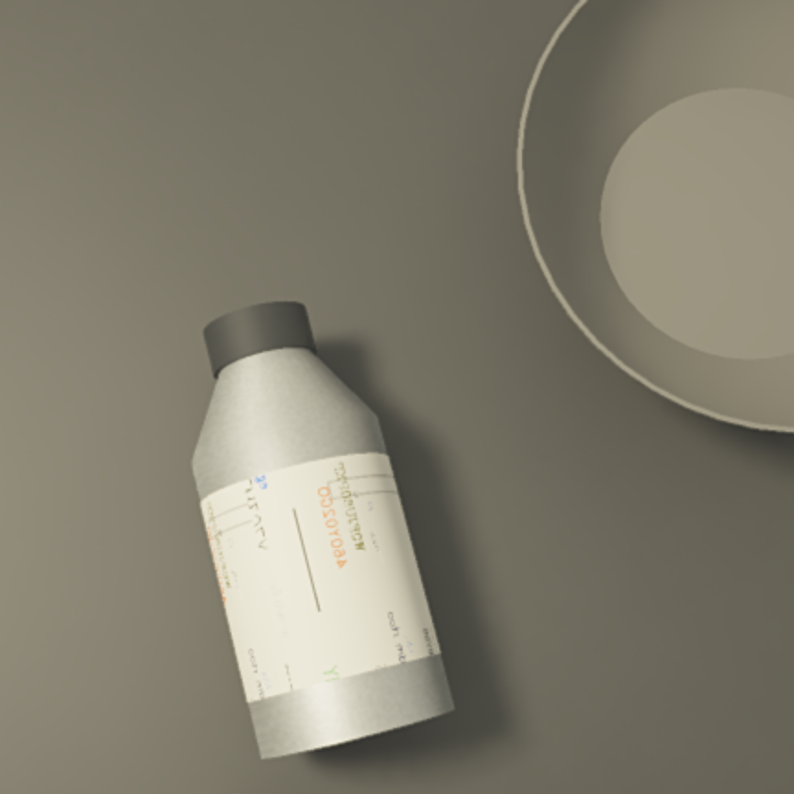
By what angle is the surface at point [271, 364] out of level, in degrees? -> Around 31 deg
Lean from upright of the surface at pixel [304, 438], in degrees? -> Around 79 deg
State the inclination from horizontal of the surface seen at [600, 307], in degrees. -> Around 50 deg
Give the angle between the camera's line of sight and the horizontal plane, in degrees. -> Around 78 deg
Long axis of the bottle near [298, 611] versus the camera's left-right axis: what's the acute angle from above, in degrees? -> Around 75 deg
